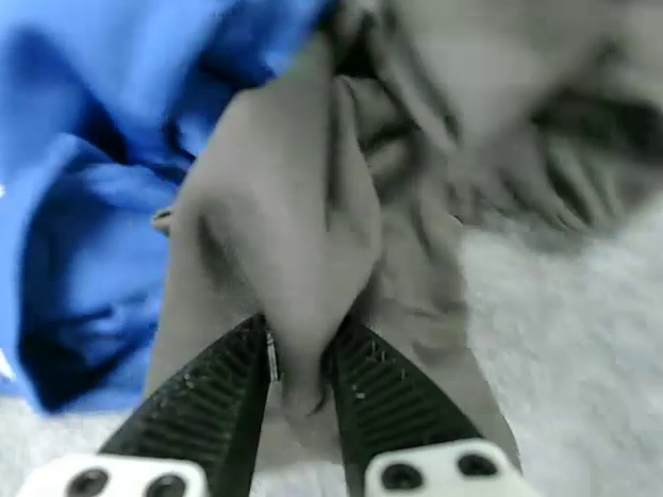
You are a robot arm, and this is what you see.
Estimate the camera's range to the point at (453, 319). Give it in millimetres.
160
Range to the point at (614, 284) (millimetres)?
165
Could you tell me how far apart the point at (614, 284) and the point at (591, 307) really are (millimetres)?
11
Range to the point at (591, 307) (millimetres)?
167
